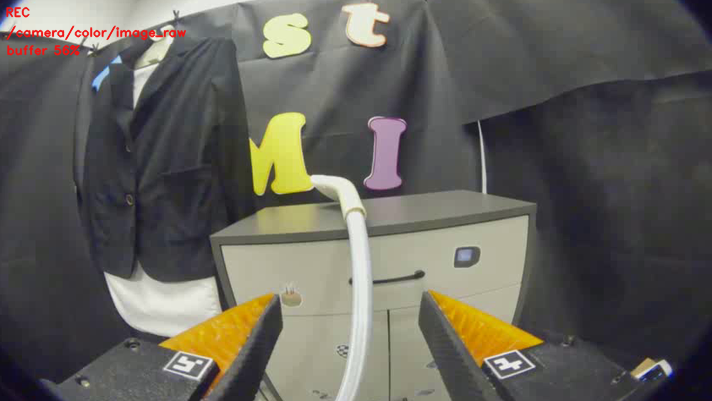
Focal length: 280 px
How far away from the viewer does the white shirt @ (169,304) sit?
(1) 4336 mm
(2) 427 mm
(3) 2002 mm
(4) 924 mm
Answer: 2
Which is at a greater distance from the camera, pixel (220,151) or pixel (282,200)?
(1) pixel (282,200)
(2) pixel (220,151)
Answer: 1
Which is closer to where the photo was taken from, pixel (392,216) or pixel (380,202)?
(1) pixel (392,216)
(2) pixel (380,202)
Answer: 1
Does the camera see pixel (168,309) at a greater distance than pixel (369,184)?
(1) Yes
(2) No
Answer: 2
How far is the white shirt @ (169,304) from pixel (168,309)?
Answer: 14 mm
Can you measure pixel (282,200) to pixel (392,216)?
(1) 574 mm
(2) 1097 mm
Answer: 1
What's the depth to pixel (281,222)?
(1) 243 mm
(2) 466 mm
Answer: 2
